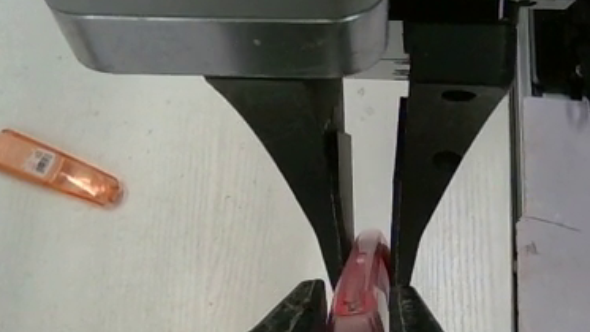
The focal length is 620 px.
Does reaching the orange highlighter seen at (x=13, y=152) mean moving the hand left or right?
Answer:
The orange highlighter seen at (x=13, y=152) lies to the gripper's left.
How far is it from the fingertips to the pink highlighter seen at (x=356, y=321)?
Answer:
The pink highlighter seen at (x=356, y=321) lies roughly 0.6 centimeters from the fingertips.
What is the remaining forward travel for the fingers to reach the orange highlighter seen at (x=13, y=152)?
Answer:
The fingertips would draw even with the orange highlighter seen at (x=13, y=152) after a forward move of 20.2 centimeters.
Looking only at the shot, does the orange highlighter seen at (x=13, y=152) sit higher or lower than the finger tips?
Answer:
In the shot, the orange highlighter seen at (x=13, y=152) appears higher than the finger tips.
